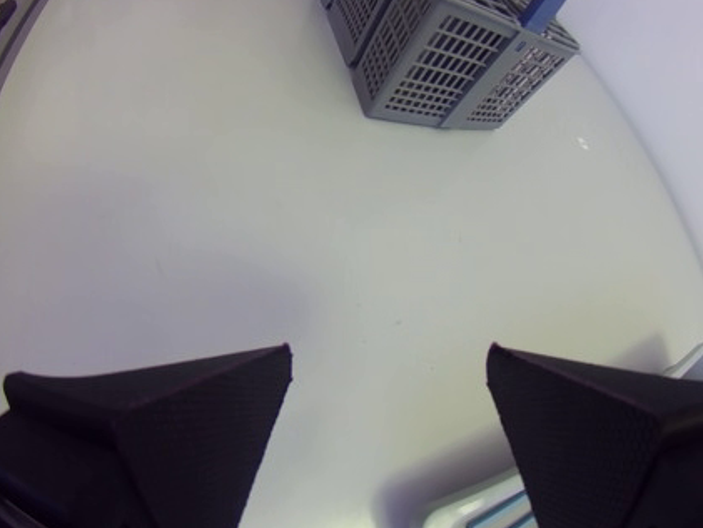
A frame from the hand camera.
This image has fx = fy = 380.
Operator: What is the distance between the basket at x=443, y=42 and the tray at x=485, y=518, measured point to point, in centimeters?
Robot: 29.5 centimeters
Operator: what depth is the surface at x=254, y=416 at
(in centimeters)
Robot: 8.8 centimeters
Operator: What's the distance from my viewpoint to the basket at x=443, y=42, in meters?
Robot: 0.207 meters
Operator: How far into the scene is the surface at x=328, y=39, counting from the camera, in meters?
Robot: 0.302 meters
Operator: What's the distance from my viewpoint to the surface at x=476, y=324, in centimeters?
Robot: 23.6 centimeters
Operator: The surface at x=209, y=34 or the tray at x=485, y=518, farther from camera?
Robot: The surface at x=209, y=34
